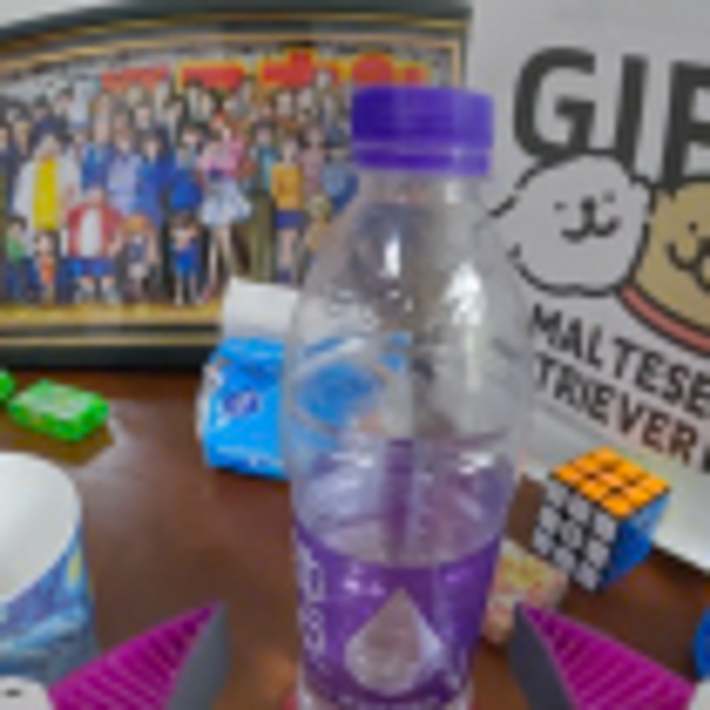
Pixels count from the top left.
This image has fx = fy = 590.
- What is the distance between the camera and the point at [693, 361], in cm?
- About 28.5cm.
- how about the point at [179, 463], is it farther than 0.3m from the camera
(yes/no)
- Yes.
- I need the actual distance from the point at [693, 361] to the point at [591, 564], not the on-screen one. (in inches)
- About 4.9in.
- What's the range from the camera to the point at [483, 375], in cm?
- About 12.4cm.
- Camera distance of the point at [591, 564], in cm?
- About 28.7cm.
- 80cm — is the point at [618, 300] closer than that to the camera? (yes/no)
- Yes.
